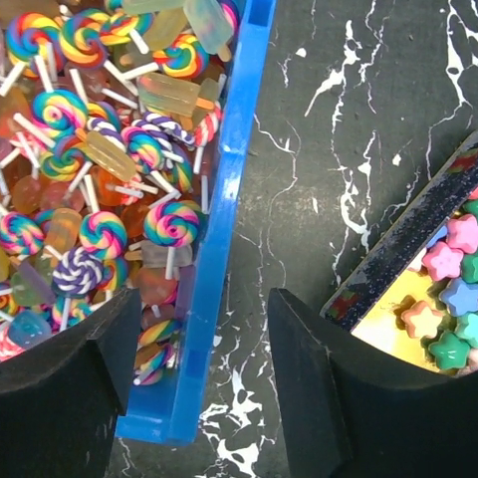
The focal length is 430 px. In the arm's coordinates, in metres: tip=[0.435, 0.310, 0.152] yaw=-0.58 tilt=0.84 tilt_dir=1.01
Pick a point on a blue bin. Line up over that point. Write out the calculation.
Blue bin: pixel (228, 179)
Going straight down, the gripper lands at: (204, 291)
Error right in the picture ≈ 0.009 m
Error up in the picture ≈ 0.042 m
Picture right, in the arm's axes = (cos(yaw), sin(yaw)) = (cos(-0.58), sin(-0.58)) = (0.836, -0.548)
Picture up, in the arm's axes = (-sin(yaw), cos(yaw)) = (0.548, 0.836)
Move = error right × picture right + error up × picture up = 0.009 × (0.836, -0.548) + 0.042 × (0.548, 0.836) = (0.031, 0.030) m
Goal = tip + move = (0.435, 0.310) + (0.031, 0.030) = (0.466, 0.340) m
Distance to move = √(0.031² + 0.030²) = 0.043 m
Already lined up (within 0.02 m)? 0.043 ≥ 0.02, so no
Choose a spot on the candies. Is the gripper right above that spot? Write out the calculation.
Candies: pixel (75, 189)
Going straight down, the gripper lands at: (204, 291)
Error right in the picture ≈ -0.067 m
Error up in the picture ≈ 0.044 m
Picture right, in the arm's axes = (cos(yaw), sin(yaw)) = (cos(-0.58), sin(-0.58)) = (0.836, -0.548)
Picture up, in the arm's axes = (-sin(yaw), cos(yaw)) = (0.548, 0.836)
Move = error right × picture right + error up × picture up = -0.067 × (0.836, -0.548) + 0.044 × (0.548, 0.836) = (-0.032, 0.074) m
Goal = tip + move = (0.435, 0.310) + (-0.032, 0.074) = (0.403, 0.384) m
Distance to move = √((-0.032)² + 0.074²) = 0.081 m
Lined up (within 0.02 m)? 0.081 ≥ 0.02, so no
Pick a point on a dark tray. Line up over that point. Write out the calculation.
Dark tray: pixel (404, 233)
Going straight down, the gripper lands at: (204, 291)
Error right in the picture ≈ 0.115 m
Error up in the picture ≈ 0.020 m
Picture right, in the arm's axes = (cos(yaw), sin(yaw)) = (cos(-0.58), sin(-0.58)) = (0.836, -0.548)
Picture up, in the arm's axes = (-sin(yaw), cos(yaw)) = (0.548, 0.836)
Move = error right × picture right + error up × picture up = 0.115 × (0.836, -0.548) + 0.020 × (0.548, 0.836) = (0.107, -0.046) m
Goal = tip + move = (0.435, 0.310) + (0.107, -0.046) = (0.542, 0.264) m
Distance to move = √(0.107² + (-0.046)²) = 0.116 m
Already lined up (within 0.02 m)? 0.116 ≥ 0.02, so no
